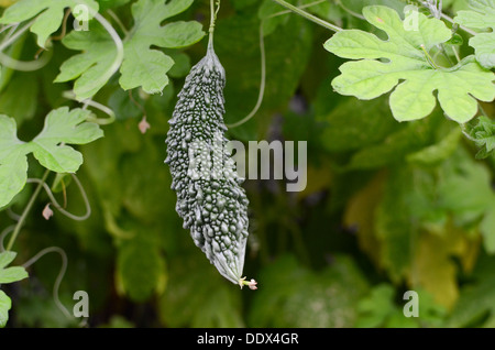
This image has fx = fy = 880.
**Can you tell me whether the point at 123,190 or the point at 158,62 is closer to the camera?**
The point at 158,62 sits closer.

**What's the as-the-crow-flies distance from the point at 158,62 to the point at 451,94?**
Just about 21.9 cm.

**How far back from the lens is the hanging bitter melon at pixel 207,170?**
It's roughly 62.2 cm from the lens.

